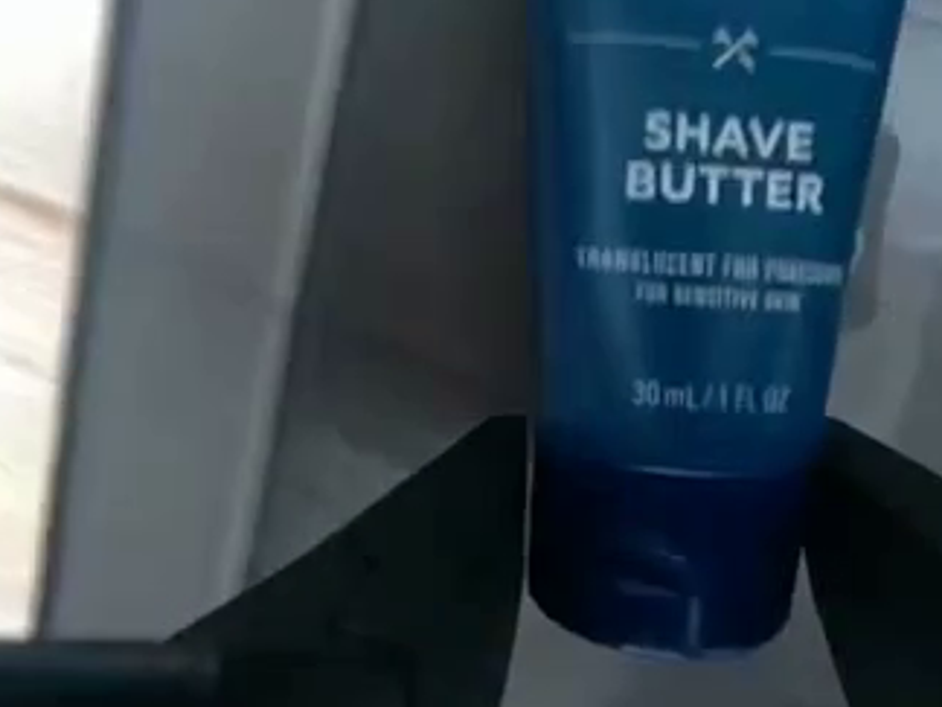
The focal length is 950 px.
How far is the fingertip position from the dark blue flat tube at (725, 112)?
Approximately 4 cm.
